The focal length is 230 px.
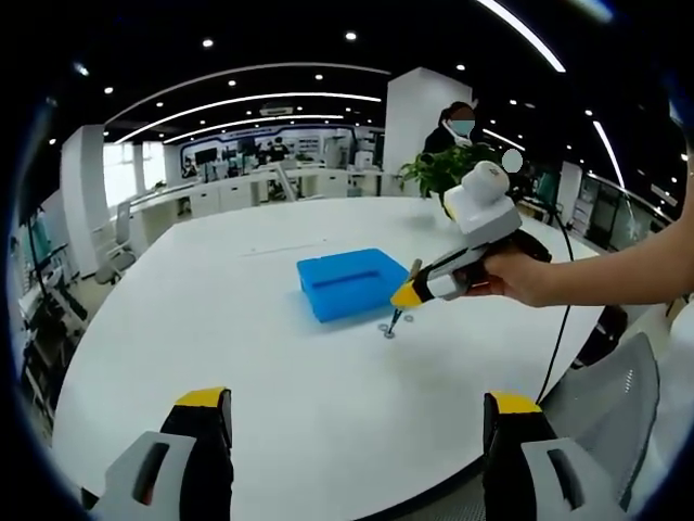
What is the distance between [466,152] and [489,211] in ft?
1.84

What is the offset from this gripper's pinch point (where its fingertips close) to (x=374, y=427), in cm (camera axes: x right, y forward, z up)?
(1.3, 9.0, -9.5)

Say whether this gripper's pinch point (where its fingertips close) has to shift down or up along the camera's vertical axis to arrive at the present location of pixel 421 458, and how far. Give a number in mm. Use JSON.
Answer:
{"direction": "down", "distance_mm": 118}

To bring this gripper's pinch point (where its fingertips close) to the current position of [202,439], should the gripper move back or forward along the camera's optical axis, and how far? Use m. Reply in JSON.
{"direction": "back", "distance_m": 0.058}

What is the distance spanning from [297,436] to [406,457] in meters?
0.11

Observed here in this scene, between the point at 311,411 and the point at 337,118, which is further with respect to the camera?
the point at 337,118

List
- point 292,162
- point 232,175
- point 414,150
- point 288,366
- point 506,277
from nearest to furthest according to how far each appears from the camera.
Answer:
point 506,277
point 288,366
point 414,150
point 292,162
point 232,175

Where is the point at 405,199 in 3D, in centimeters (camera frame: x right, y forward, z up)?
(25.3, 117.6, 44.9)

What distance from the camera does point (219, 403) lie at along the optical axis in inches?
3.10

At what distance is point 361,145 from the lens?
4657 millimetres

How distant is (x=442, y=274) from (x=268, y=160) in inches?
205.92

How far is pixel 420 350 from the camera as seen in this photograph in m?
0.30

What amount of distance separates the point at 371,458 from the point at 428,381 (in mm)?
122

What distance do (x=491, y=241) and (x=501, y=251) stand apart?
0.02 metres

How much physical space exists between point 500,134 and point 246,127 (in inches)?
219.14

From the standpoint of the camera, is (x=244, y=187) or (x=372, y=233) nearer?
(x=372, y=233)

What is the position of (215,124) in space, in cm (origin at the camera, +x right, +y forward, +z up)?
(-337.7, 363.6, 370.2)

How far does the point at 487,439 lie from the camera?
6.7cm

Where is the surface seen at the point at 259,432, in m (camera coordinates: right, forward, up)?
(-0.104, 0.187, -0.159)

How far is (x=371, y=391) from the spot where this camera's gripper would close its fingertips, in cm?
14.8

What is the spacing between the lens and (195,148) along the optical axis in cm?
388.4

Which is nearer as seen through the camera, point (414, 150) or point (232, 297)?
point (232, 297)

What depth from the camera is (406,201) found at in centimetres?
113.8

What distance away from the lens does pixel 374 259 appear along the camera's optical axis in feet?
1.51

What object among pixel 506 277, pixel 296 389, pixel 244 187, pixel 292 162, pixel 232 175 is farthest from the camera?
pixel 232 175

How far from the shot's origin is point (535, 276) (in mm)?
181

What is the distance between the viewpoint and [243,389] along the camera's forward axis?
231 millimetres
